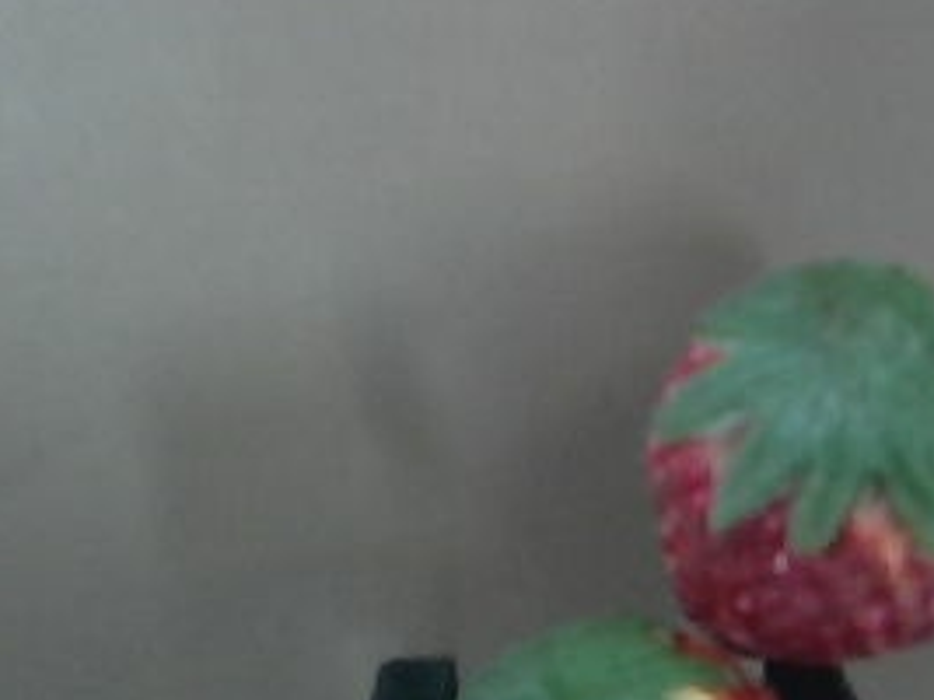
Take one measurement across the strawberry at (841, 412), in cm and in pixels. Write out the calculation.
True span ~ 3.1 cm
Edges: (841, 264), (841, 659)
Apparent span = 659 - 264 = 395 px
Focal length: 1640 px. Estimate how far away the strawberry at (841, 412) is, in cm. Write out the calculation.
Depth = focal length * true span / apparent span = 1640 * 3.1 / 395 = 12.9 cm
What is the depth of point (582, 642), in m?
0.134
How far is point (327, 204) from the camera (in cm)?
14.2
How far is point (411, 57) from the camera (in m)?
0.139
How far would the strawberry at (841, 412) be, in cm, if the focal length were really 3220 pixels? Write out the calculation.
Depth = focal length * true span / apparent span = 3220 * 3.1 / 395 = 25.3 cm
